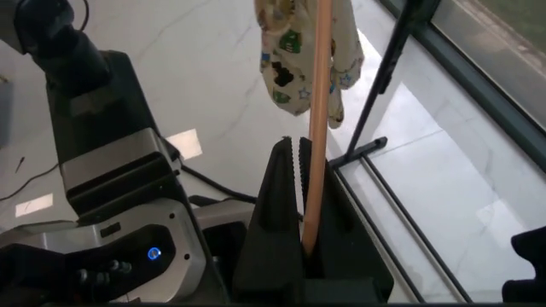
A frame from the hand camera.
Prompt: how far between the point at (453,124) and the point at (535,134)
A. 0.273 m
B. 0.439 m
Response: A

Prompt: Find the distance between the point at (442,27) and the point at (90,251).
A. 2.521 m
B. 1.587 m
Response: B

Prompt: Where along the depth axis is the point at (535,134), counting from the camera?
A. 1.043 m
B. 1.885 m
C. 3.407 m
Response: A

